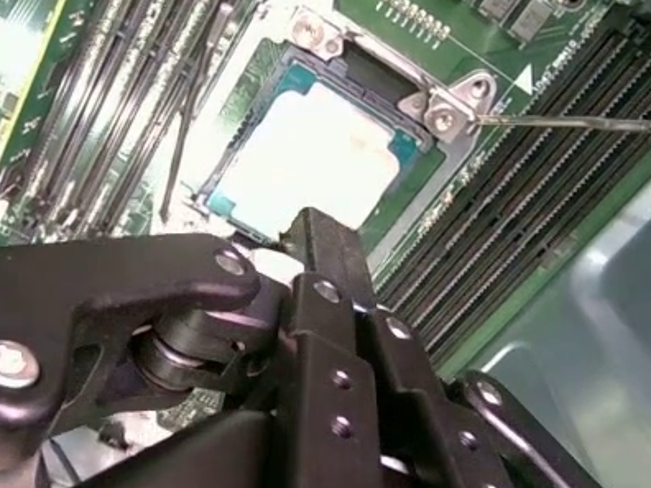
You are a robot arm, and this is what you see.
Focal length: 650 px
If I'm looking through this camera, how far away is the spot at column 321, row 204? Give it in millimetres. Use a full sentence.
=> The z-distance from the camera to the spot at column 321, row 204 is 205 millimetres.
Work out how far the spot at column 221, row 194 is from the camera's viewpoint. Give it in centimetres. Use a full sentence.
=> Looking through the camera, the spot at column 221, row 194 is about 20.4 centimetres away.
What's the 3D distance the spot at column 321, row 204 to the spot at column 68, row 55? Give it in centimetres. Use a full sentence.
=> The real-world distance between the spot at column 321, row 204 and the spot at column 68, row 55 is approximately 8.4 centimetres.
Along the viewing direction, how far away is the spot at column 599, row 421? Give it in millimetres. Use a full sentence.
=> In camera coordinates, the spot at column 599, row 421 has a depth of 183 millimetres.
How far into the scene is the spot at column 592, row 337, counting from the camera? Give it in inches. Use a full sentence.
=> The range from the camera to the spot at column 592, row 337 is 8.0 inches.
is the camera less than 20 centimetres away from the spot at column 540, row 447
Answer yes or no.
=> yes
